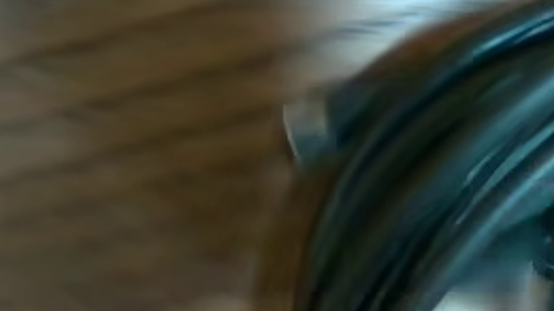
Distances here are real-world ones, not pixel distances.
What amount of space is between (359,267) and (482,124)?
23 millimetres

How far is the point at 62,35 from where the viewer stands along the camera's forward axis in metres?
0.090

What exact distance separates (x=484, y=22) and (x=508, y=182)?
0.022 metres

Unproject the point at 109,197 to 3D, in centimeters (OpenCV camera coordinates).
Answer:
(-2.2, 0.6, 9.6)

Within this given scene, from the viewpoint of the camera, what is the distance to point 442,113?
84 millimetres

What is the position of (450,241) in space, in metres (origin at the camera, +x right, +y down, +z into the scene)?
(0.022, 0.011, 0.084)

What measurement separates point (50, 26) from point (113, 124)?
0.015 metres

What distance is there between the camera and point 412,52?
0.091 metres

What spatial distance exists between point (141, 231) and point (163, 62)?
0.077 ft

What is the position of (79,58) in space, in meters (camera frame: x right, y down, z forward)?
(-0.025, -0.013, 0.091)

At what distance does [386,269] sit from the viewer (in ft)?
0.277

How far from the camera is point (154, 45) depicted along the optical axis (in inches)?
3.58

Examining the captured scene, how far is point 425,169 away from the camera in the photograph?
0.083 m

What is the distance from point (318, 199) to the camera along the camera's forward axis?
9.6cm

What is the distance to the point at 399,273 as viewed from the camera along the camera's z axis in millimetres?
85

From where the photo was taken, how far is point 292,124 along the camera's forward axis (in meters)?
0.090
